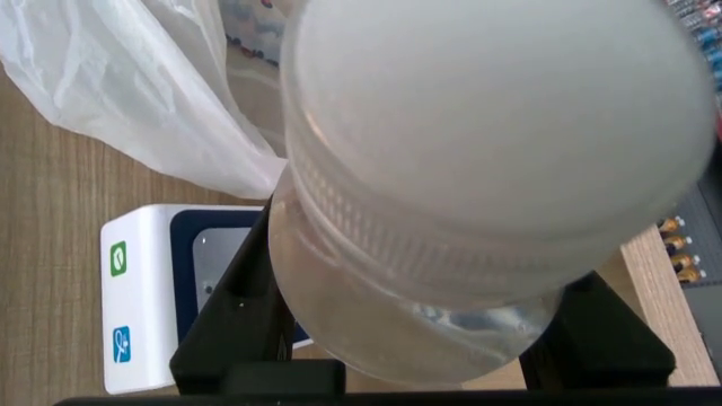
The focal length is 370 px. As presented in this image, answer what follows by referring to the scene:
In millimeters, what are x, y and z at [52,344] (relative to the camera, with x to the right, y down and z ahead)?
(-160, 75, 187)

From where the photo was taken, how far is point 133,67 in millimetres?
205

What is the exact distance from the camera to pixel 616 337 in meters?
0.070

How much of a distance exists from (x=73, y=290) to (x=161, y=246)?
6.2 centimetres

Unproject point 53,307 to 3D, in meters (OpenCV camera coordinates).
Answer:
(-0.164, 0.057, 0.192)

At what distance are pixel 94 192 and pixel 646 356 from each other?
27.0cm

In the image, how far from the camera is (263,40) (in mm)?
364

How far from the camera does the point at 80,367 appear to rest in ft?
0.633

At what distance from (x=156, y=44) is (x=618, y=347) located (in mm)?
242

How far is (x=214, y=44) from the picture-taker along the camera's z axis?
8.81 inches

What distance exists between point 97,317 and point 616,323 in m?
0.243

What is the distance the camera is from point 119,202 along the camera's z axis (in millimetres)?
232

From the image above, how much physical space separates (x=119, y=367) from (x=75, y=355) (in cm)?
2.7

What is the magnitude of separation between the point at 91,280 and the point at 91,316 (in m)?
0.020

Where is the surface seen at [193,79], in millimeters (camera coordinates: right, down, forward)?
(-97, -70, 211)

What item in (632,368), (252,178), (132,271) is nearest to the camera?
(632,368)

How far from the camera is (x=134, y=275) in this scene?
190 millimetres

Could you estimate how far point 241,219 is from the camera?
226 mm

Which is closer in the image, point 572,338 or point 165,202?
point 572,338

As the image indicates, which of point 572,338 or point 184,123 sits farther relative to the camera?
point 184,123

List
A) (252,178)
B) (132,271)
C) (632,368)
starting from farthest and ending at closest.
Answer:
1. (252,178)
2. (132,271)
3. (632,368)

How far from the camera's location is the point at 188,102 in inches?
8.41
